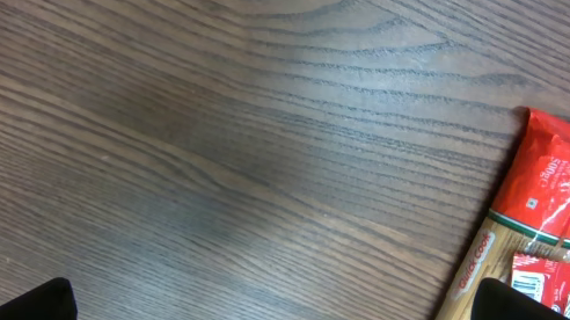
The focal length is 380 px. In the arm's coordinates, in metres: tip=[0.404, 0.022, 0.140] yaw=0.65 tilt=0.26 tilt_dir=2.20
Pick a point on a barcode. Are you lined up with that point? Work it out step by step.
Barcode: at (527, 282)
Where the gripper would land: (265, 174)
Error right in the picture ≈ 0.151 m
Error up in the picture ≈ -0.053 m
Picture right, in the arm's axes = (cos(yaw), sin(yaw)) = (cos(0.65), sin(0.65)) = (0.796, 0.605)
Picture up, in the arm's axes = (-sin(yaw), cos(yaw)) = (-0.605, 0.796)
Move = error right × picture right + error up × picture up = 0.151 × (0.796, 0.605) + (-0.053) × (-0.605, 0.796) = (0.152, 0.049) m
Goal = tip + move = (0.404, 0.022) + (0.152, 0.049) = (0.556, 0.071) m
Length of the move = √(0.152² + 0.049²) = 0.160 m
Lined up (within 0.02 m)? 0.160 ≥ 0.02, so no
